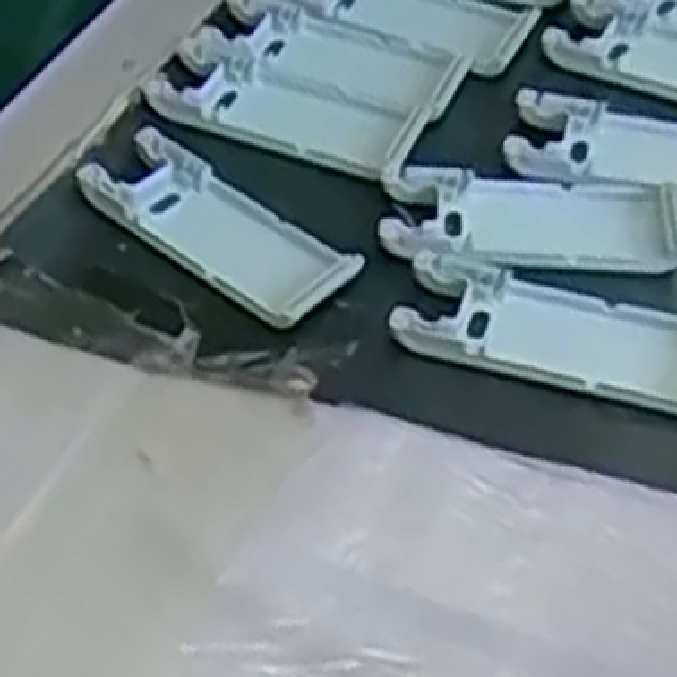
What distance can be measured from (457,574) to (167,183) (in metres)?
0.200

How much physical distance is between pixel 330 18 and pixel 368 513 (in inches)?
10.24

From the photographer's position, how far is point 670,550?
1.330 ft

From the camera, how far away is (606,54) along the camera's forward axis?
58.2 cm

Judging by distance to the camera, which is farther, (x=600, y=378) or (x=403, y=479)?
(x=600, y=378)

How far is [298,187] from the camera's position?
525mm

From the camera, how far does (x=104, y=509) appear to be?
40.6cm

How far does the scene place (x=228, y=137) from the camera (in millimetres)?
542

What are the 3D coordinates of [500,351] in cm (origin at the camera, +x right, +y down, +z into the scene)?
(5.2, 0.5, 46.6)

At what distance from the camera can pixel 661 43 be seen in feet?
1.935

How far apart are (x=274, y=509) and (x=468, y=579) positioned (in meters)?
0.059

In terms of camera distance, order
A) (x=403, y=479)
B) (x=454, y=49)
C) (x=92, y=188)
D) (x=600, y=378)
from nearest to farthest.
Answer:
1. (x=403, y=479)
2. (x=600, y=378)
3. (x=92, y=188)
4. (x=454, y=49)

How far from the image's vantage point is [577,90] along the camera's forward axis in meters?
0.564

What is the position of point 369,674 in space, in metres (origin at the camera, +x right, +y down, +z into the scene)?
(0.009, 0.090, 0.373)

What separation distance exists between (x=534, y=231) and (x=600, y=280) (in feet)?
0.101

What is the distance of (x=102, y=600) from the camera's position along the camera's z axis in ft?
1.254

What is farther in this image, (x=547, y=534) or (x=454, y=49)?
(x=454, y=49)

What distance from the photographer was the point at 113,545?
396 mm

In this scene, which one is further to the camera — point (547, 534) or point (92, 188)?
point (92, 188)

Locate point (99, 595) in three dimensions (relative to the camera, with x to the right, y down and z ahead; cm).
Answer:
(-6.7, 7.2, 38.4)

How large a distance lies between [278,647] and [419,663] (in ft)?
0.126

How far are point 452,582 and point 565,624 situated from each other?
32mm

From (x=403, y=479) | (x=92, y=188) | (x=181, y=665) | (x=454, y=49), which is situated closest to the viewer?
(x=181, y=665)
